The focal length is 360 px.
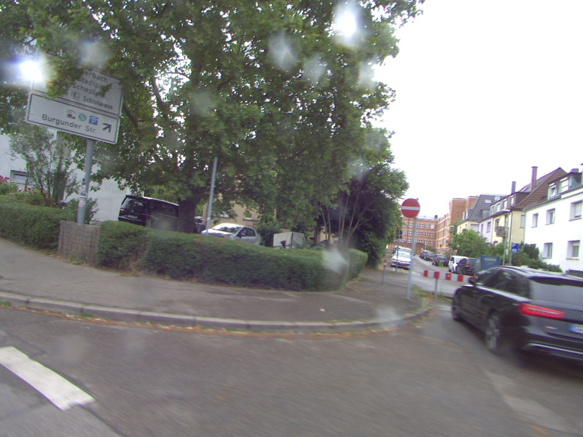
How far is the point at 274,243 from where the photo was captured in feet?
86.6

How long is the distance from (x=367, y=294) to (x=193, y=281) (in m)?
5.35

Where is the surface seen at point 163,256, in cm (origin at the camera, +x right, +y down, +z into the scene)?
(-282, 82, 775)

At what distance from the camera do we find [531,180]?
161 ft

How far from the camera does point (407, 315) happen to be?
8.05 metres

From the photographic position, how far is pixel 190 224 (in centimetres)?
1435

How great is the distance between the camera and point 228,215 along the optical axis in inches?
380

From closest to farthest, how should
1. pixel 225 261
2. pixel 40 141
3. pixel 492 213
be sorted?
pixel 225 261 < pixel 40 141 < pixel 492 213

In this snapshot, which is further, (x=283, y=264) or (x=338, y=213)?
(x=338, y=213)

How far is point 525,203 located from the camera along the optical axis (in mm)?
45364

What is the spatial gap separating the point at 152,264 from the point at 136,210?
9276 mm

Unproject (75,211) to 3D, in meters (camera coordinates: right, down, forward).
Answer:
(-7.26, -0.24, 11.75)

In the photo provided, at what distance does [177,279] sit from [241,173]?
13.5 ft

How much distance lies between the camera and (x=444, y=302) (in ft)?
42.8

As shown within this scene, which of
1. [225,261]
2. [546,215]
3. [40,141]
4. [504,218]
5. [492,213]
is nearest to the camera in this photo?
[225,261]

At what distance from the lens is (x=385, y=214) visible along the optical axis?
24.7 meters

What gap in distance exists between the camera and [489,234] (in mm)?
54629

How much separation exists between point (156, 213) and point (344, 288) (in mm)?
9496

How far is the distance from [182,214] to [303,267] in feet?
24.0

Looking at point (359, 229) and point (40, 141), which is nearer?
point (40, 141)

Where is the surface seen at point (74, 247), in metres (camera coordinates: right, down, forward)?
(-5.15, 0.65, 8.28)

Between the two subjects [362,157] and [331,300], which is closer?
[331,300]

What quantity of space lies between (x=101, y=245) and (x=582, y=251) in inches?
1303
